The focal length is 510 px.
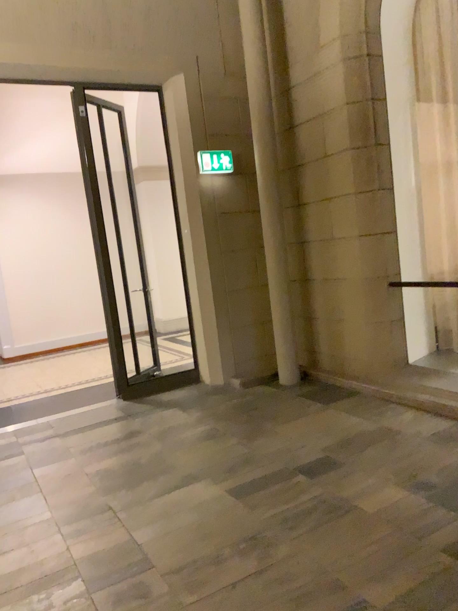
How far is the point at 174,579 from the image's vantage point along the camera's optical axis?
2205mm

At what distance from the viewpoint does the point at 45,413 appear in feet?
15.6

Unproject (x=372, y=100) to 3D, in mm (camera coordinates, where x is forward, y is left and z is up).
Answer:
(4512, -1280, 1761)

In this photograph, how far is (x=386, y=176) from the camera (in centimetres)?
457

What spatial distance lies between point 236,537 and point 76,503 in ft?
3.56

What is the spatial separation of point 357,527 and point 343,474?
1.83ft

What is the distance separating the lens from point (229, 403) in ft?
15.2

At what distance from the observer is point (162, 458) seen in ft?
11.6

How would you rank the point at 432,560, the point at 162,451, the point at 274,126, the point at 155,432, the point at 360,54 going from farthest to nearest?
the point at 274,126, the point at 360,54, the point at 155,432, the point at 162,451, the point at 432,560

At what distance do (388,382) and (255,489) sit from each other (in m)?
1.99

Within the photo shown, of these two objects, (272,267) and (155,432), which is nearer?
(155,432)

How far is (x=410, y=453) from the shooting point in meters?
3.18

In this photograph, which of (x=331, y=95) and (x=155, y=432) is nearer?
(x=155, y=432)

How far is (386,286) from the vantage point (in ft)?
15.2

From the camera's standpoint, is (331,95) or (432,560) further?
(331,95)

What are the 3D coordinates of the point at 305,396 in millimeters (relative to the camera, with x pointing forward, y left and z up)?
(4676, -712, -895)

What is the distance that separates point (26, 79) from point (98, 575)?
3.87m

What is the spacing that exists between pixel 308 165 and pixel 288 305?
137 cm

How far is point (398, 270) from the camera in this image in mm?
4668

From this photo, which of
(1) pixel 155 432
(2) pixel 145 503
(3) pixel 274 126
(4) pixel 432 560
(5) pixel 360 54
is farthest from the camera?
(3) pixel 274 126

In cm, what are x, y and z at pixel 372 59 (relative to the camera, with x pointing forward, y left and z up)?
(445, -126, 209)

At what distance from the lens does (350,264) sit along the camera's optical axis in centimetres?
482

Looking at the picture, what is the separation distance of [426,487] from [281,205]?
2.91 meters
